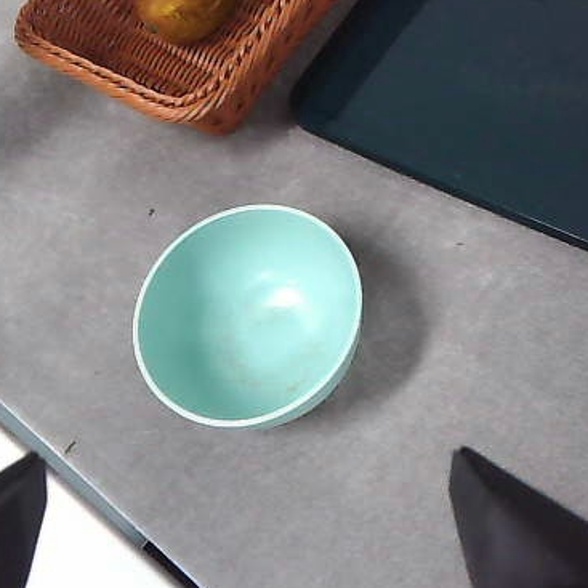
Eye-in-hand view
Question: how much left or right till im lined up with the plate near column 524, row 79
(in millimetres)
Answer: 160 mm to the right

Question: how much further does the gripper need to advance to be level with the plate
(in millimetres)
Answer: 333 mm

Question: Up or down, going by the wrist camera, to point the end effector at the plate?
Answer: up

